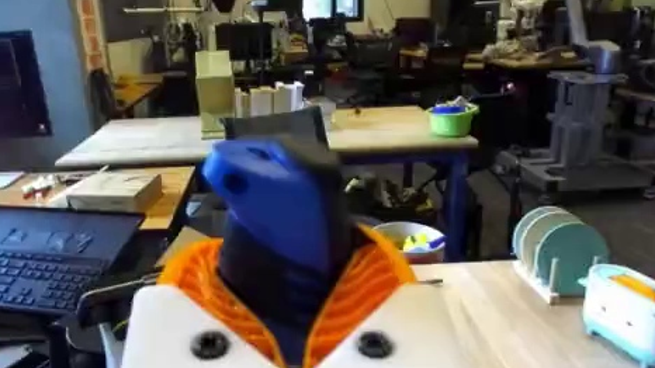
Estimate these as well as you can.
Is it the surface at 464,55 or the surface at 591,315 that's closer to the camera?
the surface at 591,315
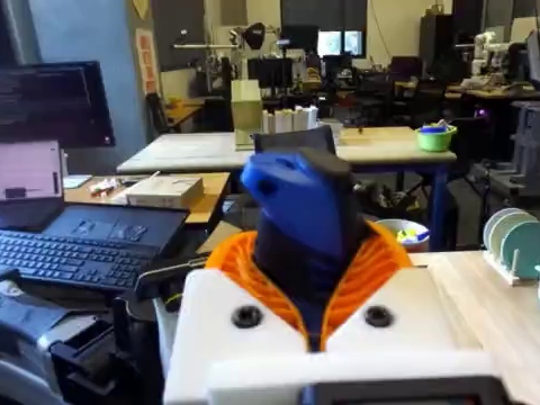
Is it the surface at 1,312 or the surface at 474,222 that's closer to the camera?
the surface at 1,312
